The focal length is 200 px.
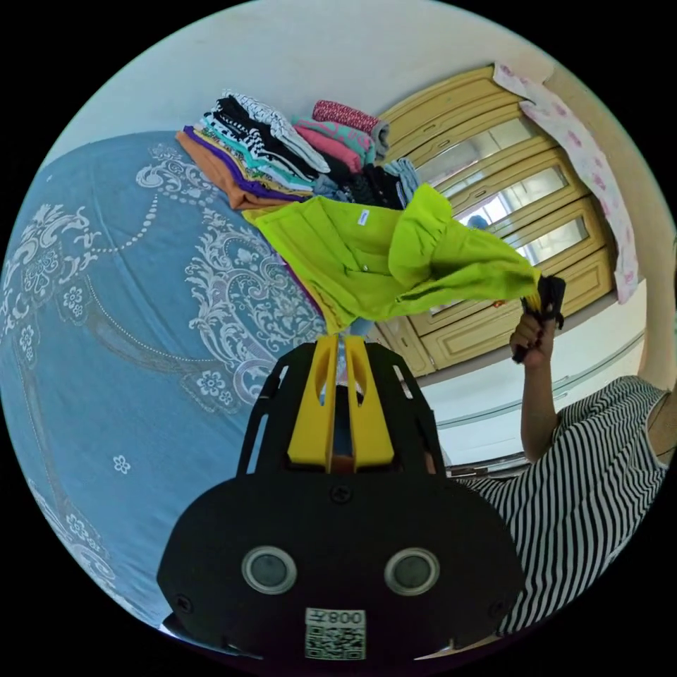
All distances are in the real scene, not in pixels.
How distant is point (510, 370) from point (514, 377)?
0.09 metres

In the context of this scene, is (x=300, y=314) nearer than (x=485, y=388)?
Yes

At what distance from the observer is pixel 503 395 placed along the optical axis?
144.5 centimetres

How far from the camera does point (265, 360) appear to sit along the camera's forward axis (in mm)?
388

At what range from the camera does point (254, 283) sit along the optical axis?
43.3cm

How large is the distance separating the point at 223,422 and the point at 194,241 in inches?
15.67

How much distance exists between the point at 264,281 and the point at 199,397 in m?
0.31

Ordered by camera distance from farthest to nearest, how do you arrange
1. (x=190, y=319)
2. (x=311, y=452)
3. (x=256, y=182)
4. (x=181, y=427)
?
(x=256, y=182) → (x=190, y=319) → (x=181, y=427) → (x=311, y=452)

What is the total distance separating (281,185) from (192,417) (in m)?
0.71

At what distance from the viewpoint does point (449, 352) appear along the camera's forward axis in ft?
5.13

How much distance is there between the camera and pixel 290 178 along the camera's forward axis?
523 mm

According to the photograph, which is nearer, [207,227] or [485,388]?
[207,227]

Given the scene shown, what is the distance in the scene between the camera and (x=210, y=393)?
28.7cm

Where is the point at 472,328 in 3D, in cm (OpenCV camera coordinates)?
(105.1, -14.0, 138.2)

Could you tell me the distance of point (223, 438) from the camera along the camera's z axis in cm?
27.4

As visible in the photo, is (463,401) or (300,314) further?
(463,401)

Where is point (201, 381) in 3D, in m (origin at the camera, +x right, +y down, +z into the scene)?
(-0.238, 0.060, 0.283)

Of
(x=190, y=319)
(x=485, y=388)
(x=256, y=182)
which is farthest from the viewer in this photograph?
(x=485, y=388)

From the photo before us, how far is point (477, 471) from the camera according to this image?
2.907 ft

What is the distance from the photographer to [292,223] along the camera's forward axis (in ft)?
1.62

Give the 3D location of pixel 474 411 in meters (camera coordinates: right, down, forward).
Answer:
(1.331, 0.661, 1.662)

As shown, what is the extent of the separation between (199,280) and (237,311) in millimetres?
108

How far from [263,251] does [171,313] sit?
0.31m
